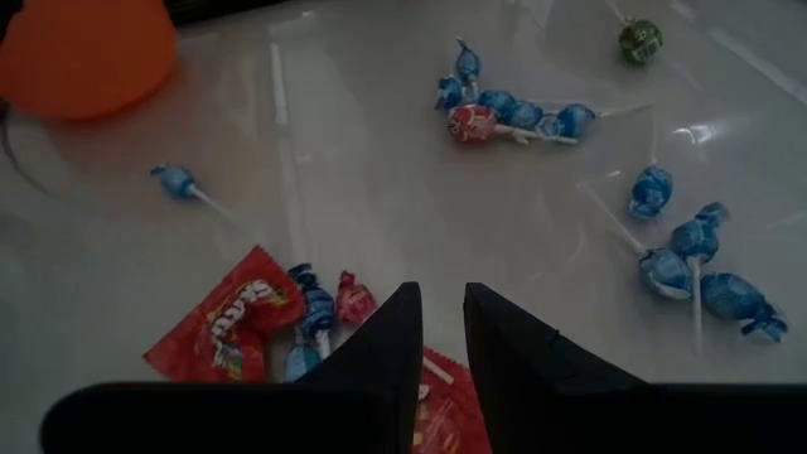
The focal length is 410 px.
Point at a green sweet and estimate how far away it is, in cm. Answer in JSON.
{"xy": [639, 37], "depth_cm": 30.6}
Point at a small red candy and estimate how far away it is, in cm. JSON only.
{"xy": [472, 120], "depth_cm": 27.3}
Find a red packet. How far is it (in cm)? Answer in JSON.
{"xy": [208, 351], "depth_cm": 20.2}
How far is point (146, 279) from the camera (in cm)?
25.3
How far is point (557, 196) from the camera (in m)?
0.255
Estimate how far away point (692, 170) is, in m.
0.254
